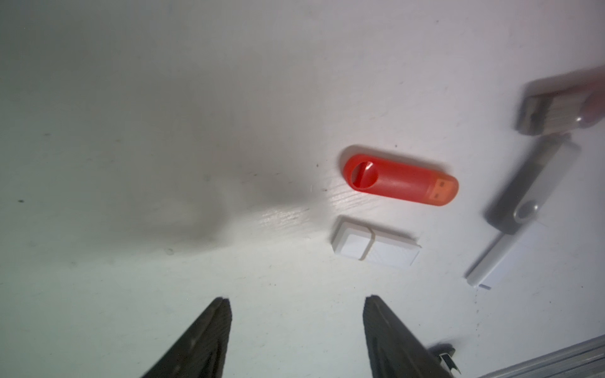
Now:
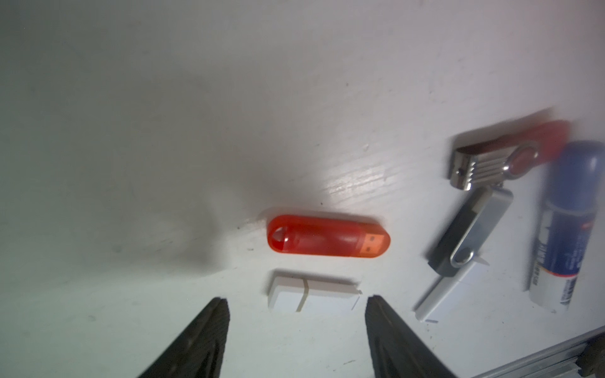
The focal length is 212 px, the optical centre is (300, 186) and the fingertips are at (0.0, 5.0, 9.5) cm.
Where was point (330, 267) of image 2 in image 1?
[393, 218]
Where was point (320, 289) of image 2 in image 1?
[386, 237]
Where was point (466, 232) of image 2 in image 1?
[531, 185]
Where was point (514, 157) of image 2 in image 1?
[589, 103]
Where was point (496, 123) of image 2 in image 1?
[569, 72]
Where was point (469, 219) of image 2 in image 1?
[535, 173]
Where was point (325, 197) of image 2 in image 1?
[400, 140]
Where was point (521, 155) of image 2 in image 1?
[596, 102]
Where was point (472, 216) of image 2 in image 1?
[538, 170]
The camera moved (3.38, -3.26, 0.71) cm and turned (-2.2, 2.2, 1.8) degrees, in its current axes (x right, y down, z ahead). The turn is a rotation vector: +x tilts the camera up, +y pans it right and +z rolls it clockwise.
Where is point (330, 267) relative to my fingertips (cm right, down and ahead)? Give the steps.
Match in image 1: (393, 218)
Lens distortion: small
Corrected for the turn = (393, 218) rotated by (2.2, -2.2, -1.8) degrees = (384, 207)
Shift in y = 207 - 267 = -60 px
Pixels from centre = 207 - 186 = 21 px
Depth = (focal length * move down - pixels from centre * move ahead) / shift = (212 * (-3.26) - 21 * 0.71) / (-60) = (-691.12 - 14.91) / (-60) = -706.03 / (-60) = 11.8 cm
Right of the camera: about 1.7 cm
Down from the camera: about 4.2 cm
From the fingertips = (right, down, depth) - fingertips = (1.7, 4.2, 11.8) - (0.0, 5.0, 9.5) = (1.7, -0.8, 2.3) cm
Between the fingers? no
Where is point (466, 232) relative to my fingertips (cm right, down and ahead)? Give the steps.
Match in image 1: (531, 185)
Lens distortion: small
Corrected for the turn = (531, 185) rotated by (2.2, -2.2, -1.8) degrees = (514, 170)
Shift in y = 170 - 232 = -62 px
Pixels from centre = 170 - 186 = -16 px
Depth = (focal length * move down - pixels from centre * move ahead) / shift = (212 * (-3.26) - (-16) * 0.71) / (-62) = (-691.12 - (-11.36)) / (-62) = -679.76 / (-62) = 11.0 cm
Right of the camera: about 8.6 cm
Down from the camera: about 2.2 cm
From the fingertips = (right, down, depth) - fingertips = (8.6, 2.2, 11.0) - (0.0, 5.0, 9.5) = (8.6, -2.8, 1.5) cm
Between the fingers? no
